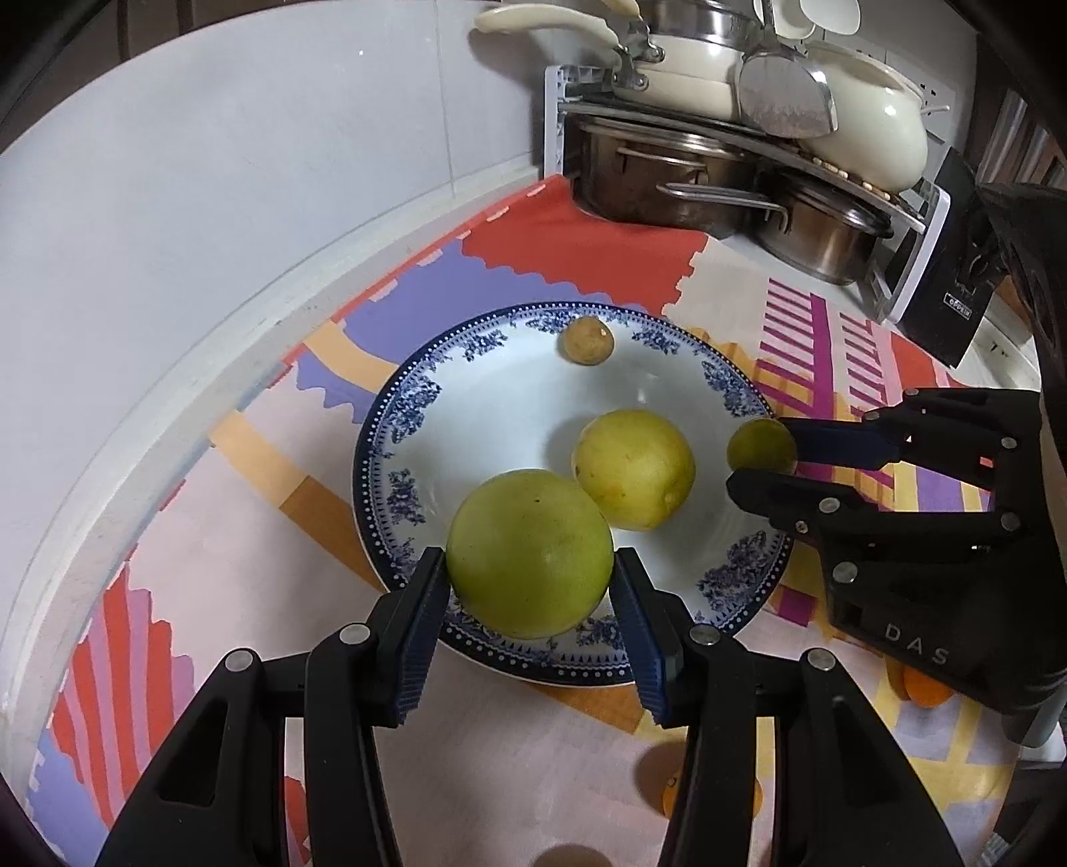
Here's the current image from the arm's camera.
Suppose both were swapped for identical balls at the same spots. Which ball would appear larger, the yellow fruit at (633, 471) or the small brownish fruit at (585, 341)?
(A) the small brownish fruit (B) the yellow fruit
B

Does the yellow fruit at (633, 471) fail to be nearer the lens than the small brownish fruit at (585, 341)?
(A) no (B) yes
A

